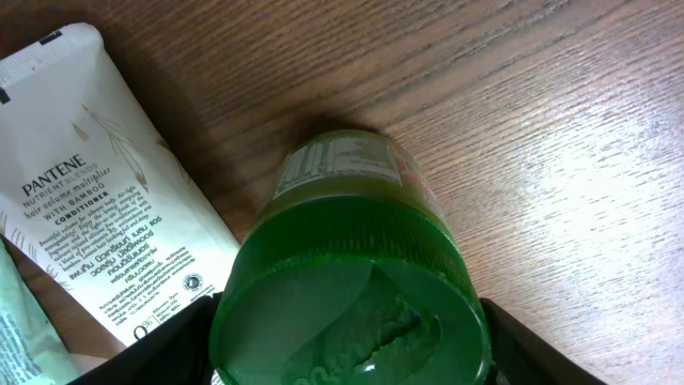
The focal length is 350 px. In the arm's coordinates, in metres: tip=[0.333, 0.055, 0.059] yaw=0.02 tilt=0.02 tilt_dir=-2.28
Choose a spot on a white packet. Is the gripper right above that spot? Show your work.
White packet: pixel (110, 217)
Going straight down, the gripper lands at: (338, 318)
Offset right in the image ≈ -0.087 m
Offset up in the image ≈ 0.007 m
Image right, in the arm's axes = (cos(yaw), sin(yaw)) = (cos(0.02), sin(0.02)) = (1.000, 0.020)
Image up, in the arm's axes = (-sin(yaw), cos(yaw)) = (-0.020, 1.000)
Move = offset right × image right + offset up × image up = -0.087 × (1.000, 0.020) + 0.007 × (-0.020, 1.000) = (-0.087, 0.005) m
Target = tip + move = (0.333, 0.055) + (-0.087, 0.005) = (0.246, 0.060) m
Length of the move = √((-0.087)² + 0.005²) = 0.087 m
Lined up (within 0.02 m)? 0.087 ≥ 0.02, so no
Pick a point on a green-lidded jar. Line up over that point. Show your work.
Green-lidded jar: pixel (350, 309)
Going straight down, the gripper lands at: (338, 318)
Offset right in the image ≈ 0.002 m
Offset up in the image ≈ 0.021 m
Image right, in the arm's axes = (cos(yaw), sin(yaw)) = (cos(0.02), sin(0.02)) = (1.000, 0.020)
Image up, in the arm's axes = (-sin(yaw), cos(yaw)) = (-0.020, 1.000)
Move = offset right × image right + offset up × image up = 0.002 × (1.000, 0.020) + 0.021 × (-0.020, 1.000) = (0.002, 0.021) m
Target = tip + move = (0.333, 0.055) + (0.002, 0.021) = (0.335, 0.076) m
Length of the move = √(0.002² + 0.021²) = 0.021 m
Lined up before moving (within 0.02 m)? 0.021 ≥ 0.02, so no
